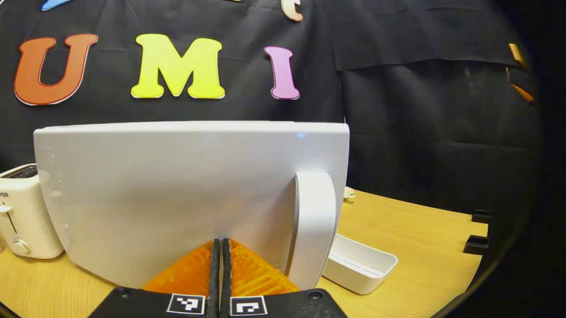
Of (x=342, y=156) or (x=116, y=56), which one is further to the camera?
(x=116, y=56)

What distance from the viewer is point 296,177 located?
13.6cm

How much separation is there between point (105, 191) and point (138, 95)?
22.88 inches

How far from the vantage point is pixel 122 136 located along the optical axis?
0.105 meters

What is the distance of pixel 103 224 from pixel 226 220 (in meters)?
0.103

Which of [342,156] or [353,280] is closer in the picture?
[342,156]

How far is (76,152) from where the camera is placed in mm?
98

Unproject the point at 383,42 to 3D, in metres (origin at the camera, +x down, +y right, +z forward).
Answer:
(-0.675, 0.596, 0.893)

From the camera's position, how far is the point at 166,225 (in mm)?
126

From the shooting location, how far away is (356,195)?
677mm

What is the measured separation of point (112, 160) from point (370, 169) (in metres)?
1.115

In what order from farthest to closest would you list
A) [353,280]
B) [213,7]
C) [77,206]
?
[213,7]
[353,280]
[77,206]

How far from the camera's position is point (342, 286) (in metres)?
0.242

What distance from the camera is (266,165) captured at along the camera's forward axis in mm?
131

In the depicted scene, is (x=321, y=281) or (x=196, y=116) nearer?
(x=321, y=281)

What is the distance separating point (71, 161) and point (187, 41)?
0.728m

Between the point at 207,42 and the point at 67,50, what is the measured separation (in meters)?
0.527

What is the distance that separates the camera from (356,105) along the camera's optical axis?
3.452 ft

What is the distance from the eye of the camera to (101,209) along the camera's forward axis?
0.369ft

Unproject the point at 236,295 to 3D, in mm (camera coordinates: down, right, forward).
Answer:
(70, -16, 76)

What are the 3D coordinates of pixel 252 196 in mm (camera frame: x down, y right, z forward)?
(28, -19, 134)

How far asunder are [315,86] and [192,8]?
699 millimetres

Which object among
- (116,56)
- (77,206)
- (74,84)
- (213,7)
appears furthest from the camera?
(213,7)
